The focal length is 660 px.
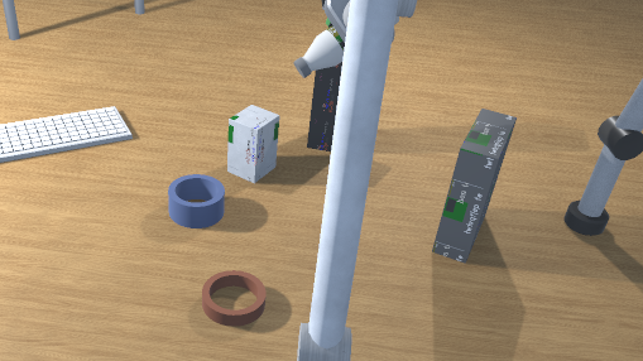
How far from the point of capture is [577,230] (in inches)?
49.76

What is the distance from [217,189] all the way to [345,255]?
48.0 cm

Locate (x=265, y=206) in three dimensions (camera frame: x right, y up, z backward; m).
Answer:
(-0.105, -0.048, -1.231)

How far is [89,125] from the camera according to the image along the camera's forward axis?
136.9 cm

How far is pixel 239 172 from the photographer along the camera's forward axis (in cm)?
129.5

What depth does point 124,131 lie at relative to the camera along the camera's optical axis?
1.365 meters

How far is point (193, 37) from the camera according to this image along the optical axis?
72.64 inches

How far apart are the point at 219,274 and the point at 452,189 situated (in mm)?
401

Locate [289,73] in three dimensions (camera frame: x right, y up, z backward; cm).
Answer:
(-8.3, 27.3, -171.1)

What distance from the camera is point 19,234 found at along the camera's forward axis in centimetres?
108.9

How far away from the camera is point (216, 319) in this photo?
3.195 ft

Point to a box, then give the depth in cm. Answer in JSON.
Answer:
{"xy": [253, 143], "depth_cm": 124.1}

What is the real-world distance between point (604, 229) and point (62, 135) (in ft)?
3.508

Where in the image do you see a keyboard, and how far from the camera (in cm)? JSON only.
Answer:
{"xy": [49, 135], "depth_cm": 132.6}

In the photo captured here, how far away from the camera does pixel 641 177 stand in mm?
1462
